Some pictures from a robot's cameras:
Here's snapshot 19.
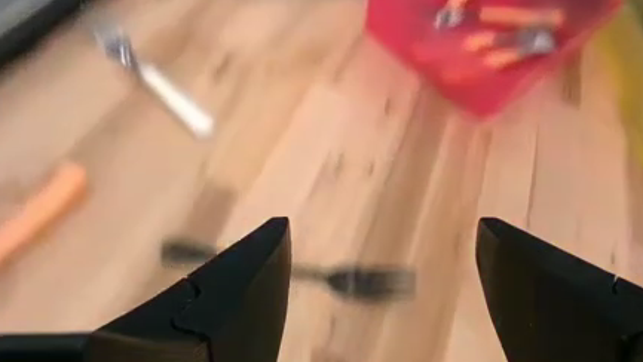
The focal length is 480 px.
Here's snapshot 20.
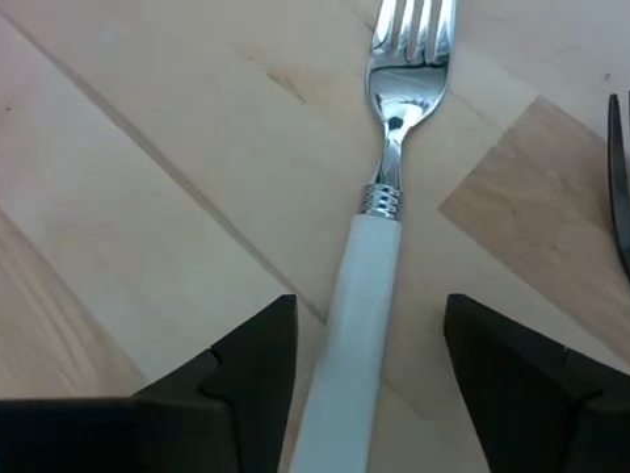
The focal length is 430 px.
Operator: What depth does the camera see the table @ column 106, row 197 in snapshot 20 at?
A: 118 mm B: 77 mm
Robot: A: 118 mm
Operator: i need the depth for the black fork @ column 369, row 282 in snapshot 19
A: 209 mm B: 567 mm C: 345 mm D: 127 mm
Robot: C: 345 mm
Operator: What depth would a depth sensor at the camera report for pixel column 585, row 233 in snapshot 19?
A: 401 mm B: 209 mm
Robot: A: 401 mm
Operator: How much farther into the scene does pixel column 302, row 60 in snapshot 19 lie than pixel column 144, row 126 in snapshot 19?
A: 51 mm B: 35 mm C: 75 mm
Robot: C: 75 mm
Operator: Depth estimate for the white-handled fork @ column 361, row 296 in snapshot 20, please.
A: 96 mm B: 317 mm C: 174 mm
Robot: A: 96 mm
